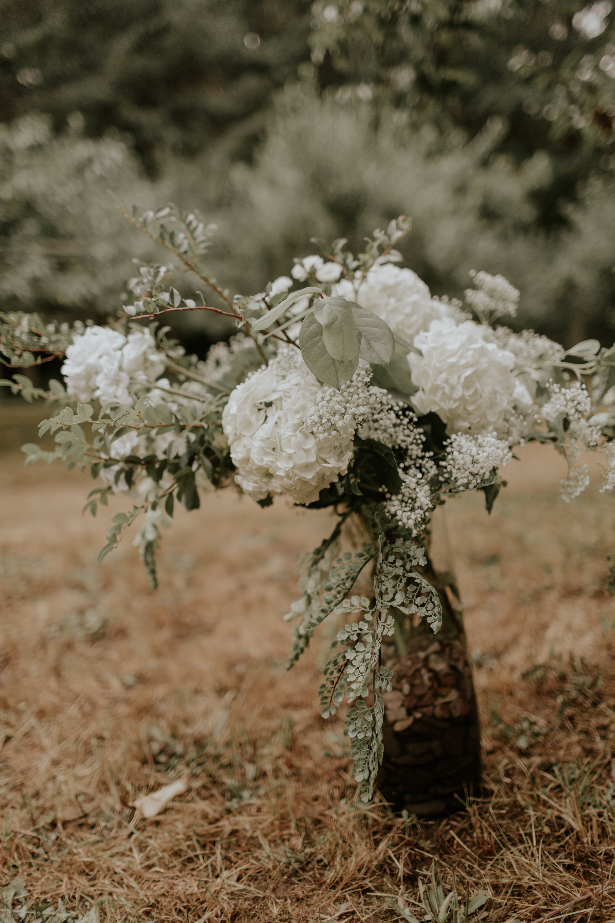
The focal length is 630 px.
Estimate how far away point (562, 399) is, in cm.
55.8
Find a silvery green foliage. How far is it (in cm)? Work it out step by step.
Pixel: (369, 639)
Edges: (361, 797), (385, 533)
Apparent span = sqrt((385 - 361)**2 + (797 - 533)**2) = 265 px
Physical span ~ 21.9 cm
Distance = focal length * physical span / apparent span = 630 * 21.9 / 265 = 52.1 cm
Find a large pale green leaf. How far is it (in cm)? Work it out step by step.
Pixel: (322, 355)
Edges: (301, 324), (343, 383)
Apparent span = sqrt((343 - 301)**2 + (383 - 324)**2) = 72 px
Physical span ~ 5.6 cm
Distance = focal length * physical span / apparent span = 630 * 5.6 / 72 = 49.0 cm
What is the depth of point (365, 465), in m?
0.57
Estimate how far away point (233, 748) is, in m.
0.82
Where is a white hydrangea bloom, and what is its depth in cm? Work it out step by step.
Pixel: (294, 427)
Edges: (235, 475), (370, 372)
Apparent span = sqrt((370 - 235)**2 + (475 - 372)**2) = 170 px
Physical span ~ 14.1 cm
Distance = focal length * physical span / apparent span = 630 * 14.1 / 170 = 52.3 cm
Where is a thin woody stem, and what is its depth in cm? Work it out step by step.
Pixel: (200, 277)
Edges: (117, 207), (267, 358)
Apparent span = sqrt((267 - 117)**2 + (358 - 207)**2) = 213 px
Physical span ~ 19.0 cm
Distance = focal length * physical span / apparent span = 630 * 19.0 / 213 = 56.2 cm
